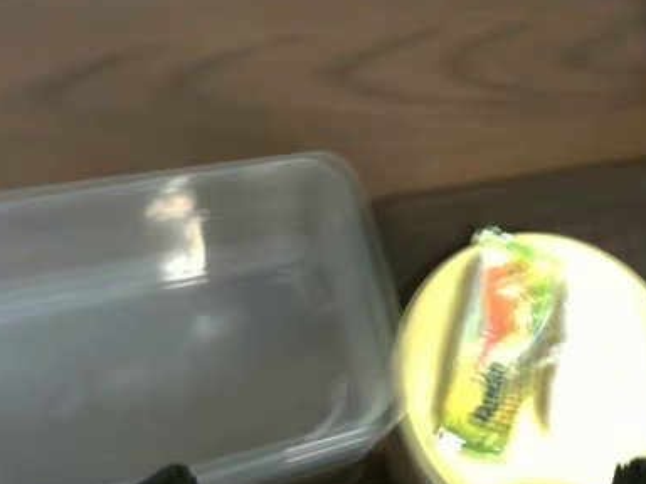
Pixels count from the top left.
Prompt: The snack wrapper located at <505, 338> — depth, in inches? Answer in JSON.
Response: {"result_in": 13}

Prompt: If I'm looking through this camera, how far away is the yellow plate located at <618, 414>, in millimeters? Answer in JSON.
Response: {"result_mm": 342}

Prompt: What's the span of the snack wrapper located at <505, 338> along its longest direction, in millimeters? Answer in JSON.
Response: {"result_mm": 130}

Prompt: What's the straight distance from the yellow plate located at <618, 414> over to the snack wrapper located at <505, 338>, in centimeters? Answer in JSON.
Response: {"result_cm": 9}

